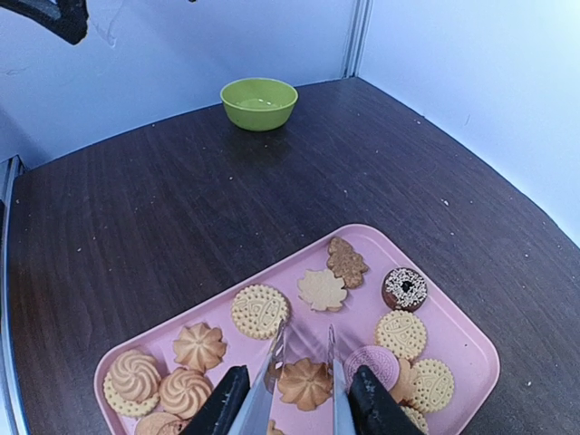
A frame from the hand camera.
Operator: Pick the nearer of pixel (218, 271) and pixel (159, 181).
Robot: Pixel (218, 271).
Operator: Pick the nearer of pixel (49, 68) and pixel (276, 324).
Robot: Pixel (276, 324).
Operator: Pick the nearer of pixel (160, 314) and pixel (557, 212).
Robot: Pixel (160, 314).
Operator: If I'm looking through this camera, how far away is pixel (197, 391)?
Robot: 7.6 inches.
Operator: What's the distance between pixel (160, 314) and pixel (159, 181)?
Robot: 6.9 inches.
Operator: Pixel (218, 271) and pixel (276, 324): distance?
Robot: 3.1 inches.
